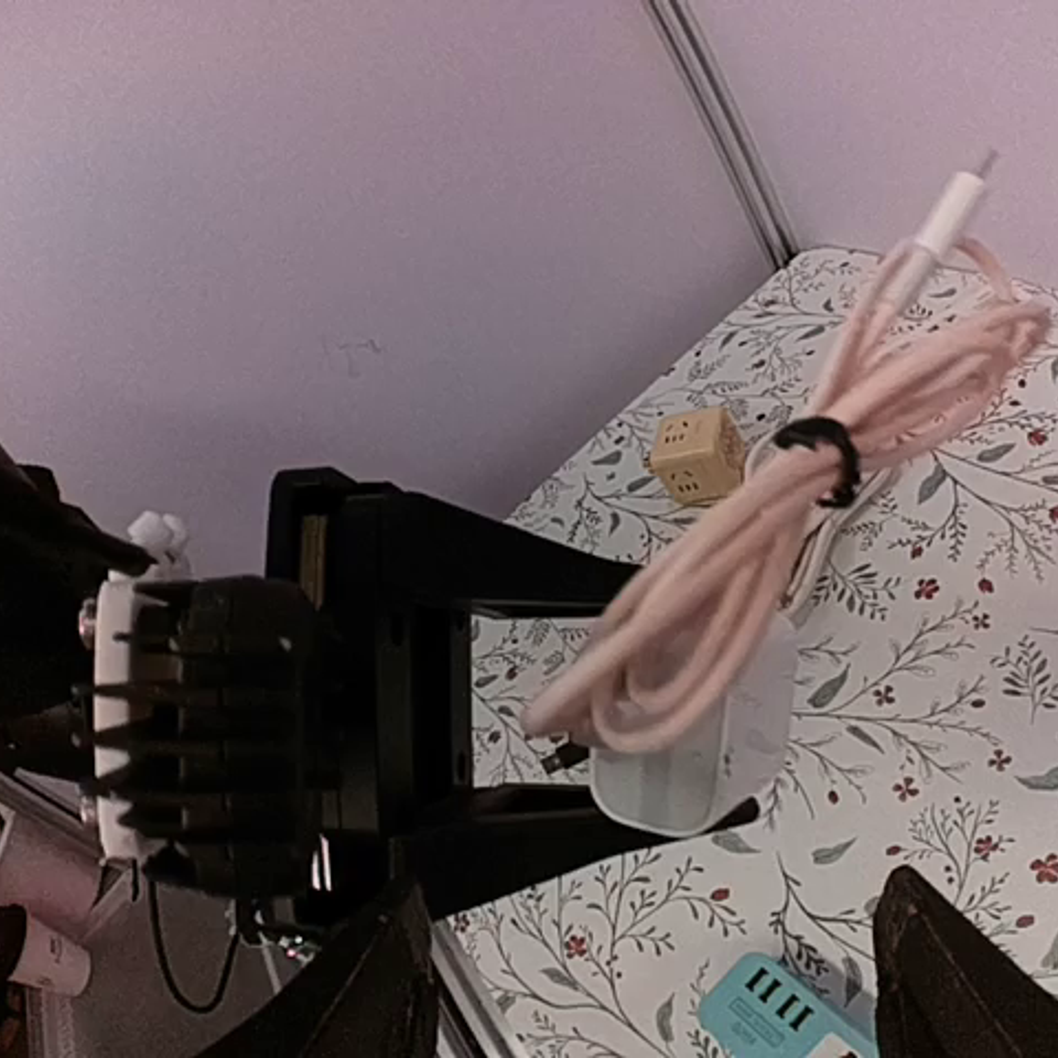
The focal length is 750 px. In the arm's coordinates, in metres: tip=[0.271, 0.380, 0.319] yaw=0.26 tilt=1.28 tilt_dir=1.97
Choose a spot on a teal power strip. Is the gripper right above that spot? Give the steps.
Teal power strip: at (759, 1012)
Going straight down, the gripper lands at: (930, 1050)
Gap right in the picture ~ -0.075 m
Gap up in the picture ~ 0.031 m
Picture right, in the arm's axes = (cos(yaw), sin(yaw)) = (cos(0.26), sin(0.26)) = (0.966, 0.257)
Picture up, in the arm's axes = (-sin(yaw), cos(yaw)) = (-0.257, 0.966)
Move = gap right * picture right + gap up * picture up = -0.075 * (0.966, 0.257) + 0.031 * (-0.257, 0.966) = (-0.080, 0.011) m
Target = tip + move = (0.271, 0.380) + (-0.080, 0.011) = (0.191, 0.391) m
Distance to move = sqrt((-0.080)**2 + 0.011**2) = 0.081 m
Lined up (within 0.02 m)? 0.081 >= 0.02, so no
